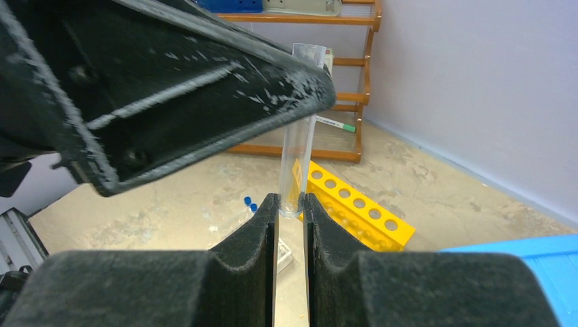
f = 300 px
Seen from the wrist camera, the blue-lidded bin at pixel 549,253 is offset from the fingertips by 11.9in to the right.
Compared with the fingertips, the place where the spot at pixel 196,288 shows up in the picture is lower.
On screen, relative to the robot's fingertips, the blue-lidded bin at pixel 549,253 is lower.
